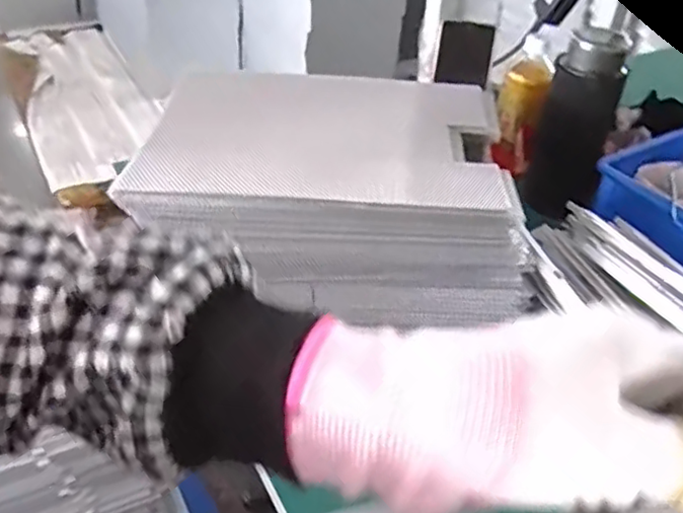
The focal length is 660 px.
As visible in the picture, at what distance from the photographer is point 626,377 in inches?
8.20

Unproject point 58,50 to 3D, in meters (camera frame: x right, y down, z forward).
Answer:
(-1.115, -0.812, 2.585)

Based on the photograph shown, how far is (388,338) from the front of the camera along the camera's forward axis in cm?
21.1

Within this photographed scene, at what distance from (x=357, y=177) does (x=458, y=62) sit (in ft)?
0.661

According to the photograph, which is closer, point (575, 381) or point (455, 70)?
point (575, 381)

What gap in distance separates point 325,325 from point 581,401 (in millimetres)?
78

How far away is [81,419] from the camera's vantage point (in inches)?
9.08

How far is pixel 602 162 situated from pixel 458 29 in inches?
9.26

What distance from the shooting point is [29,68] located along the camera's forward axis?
94.67 inches

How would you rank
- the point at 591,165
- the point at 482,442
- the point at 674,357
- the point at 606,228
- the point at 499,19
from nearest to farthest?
1. the point at 482,442
2. the point at 674,357
3. the point at 606,228
4. the point at 591,165
5. the point at 499,19

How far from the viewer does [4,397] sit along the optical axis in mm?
212

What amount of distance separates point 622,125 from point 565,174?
139 millimetres

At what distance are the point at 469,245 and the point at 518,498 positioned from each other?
40.2cm

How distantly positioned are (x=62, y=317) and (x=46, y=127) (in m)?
2.072

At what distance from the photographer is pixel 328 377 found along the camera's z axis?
19.3 centimetres

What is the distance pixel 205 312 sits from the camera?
206 millimetres

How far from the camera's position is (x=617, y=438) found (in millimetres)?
190

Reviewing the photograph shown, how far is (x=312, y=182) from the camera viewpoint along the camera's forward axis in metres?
0.753

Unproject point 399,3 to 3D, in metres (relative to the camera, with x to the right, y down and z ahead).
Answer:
(0.163, -0.706, 1.833)

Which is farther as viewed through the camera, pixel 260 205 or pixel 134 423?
pixel 260 205

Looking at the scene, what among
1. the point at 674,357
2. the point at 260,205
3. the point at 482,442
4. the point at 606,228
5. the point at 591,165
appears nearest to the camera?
the point at 482,442

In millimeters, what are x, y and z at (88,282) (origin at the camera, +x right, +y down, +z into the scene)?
(-80, 8, 208)

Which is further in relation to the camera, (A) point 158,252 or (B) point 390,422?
(A) point 158,252
